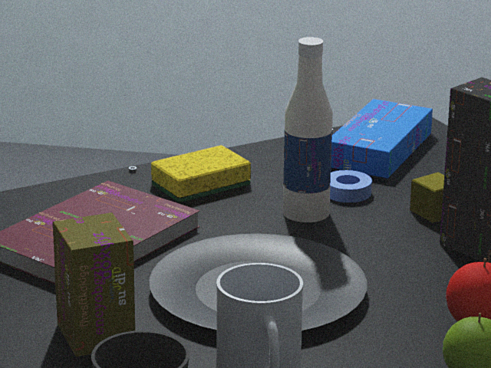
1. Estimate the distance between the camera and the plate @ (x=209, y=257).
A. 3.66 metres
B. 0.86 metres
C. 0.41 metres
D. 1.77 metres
D. 1.77 metres
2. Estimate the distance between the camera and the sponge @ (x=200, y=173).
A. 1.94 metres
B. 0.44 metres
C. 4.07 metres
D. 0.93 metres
A. 1.94 metres
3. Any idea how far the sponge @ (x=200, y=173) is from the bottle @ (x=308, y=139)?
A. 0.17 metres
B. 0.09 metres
A. 0.17 metres
